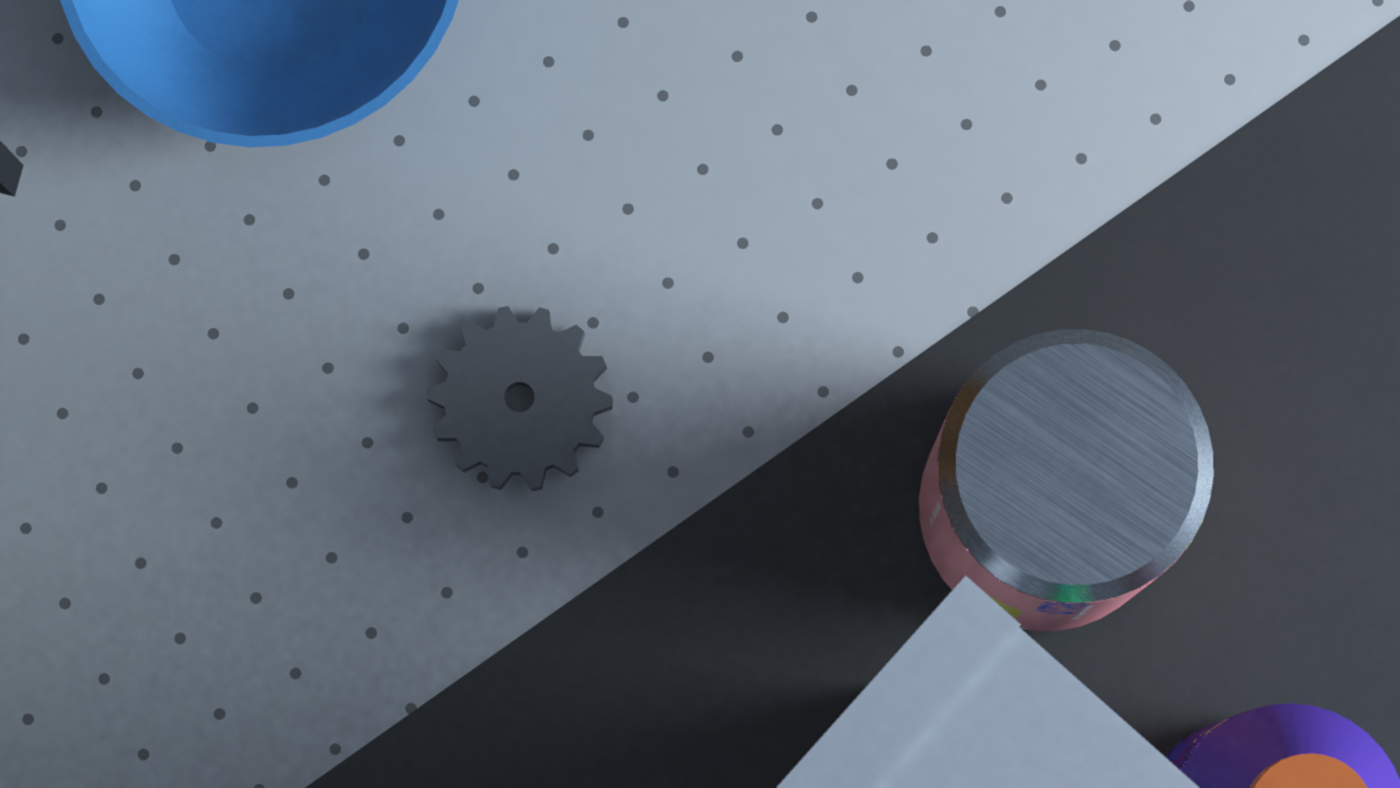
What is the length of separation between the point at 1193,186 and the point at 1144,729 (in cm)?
14.5

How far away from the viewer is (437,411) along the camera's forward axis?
122.9cm

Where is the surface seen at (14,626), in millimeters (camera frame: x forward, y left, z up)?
(1223, 181, -62)

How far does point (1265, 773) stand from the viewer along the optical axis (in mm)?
1082

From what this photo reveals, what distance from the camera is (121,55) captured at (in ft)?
3.99

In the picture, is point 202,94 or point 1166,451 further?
point 202,94

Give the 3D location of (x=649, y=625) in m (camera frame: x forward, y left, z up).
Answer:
(1.222, 0.013, -0.061)

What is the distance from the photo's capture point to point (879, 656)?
1.22m

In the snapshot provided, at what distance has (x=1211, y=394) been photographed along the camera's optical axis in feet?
4.03

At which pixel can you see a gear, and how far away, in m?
(506, 369), 1.221 m

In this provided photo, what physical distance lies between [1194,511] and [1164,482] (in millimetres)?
10

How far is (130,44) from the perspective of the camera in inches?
48.14

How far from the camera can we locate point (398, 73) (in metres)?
1.21

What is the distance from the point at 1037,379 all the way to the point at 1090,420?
0.052 feet

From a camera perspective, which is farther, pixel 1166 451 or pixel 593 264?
pixel 593 264

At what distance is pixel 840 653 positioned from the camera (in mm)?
1220

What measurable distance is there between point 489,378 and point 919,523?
0.12 metres
